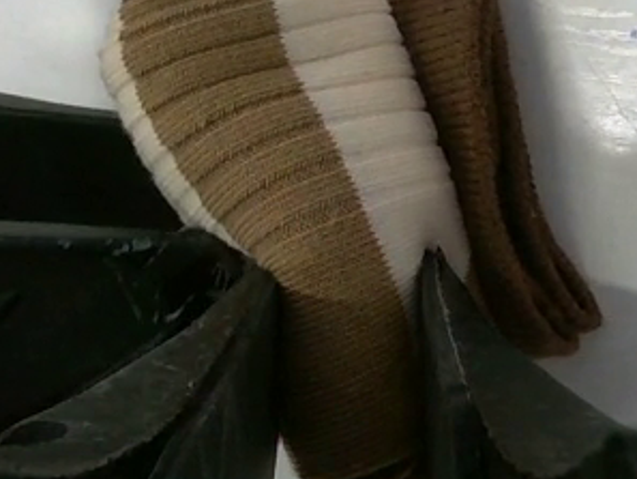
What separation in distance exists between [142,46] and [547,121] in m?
0.066

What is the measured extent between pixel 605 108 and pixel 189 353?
0.241 feet

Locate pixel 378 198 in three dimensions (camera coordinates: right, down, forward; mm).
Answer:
(9, -6, 128)

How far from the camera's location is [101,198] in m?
0.189

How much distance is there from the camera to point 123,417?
0.083 meters

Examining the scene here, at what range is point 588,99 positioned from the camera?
0.130m

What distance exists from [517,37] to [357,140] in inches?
1.32

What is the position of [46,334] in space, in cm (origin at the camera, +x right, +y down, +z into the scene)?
(-4.3, 1.5, 13.9)

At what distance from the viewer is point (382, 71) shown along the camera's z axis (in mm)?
133

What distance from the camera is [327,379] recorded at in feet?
0.422

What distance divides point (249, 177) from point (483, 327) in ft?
0.141

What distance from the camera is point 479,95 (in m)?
0.132

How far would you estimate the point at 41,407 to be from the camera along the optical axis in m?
0.144

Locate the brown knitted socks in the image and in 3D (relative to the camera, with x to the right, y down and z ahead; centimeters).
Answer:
(294, 125), at (-0.3, -1.7, 12.9)

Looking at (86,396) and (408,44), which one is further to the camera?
(408,44)

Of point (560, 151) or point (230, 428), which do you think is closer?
point (230, 428)

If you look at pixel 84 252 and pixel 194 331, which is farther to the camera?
pixel 84 252

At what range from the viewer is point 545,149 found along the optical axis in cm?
13.8
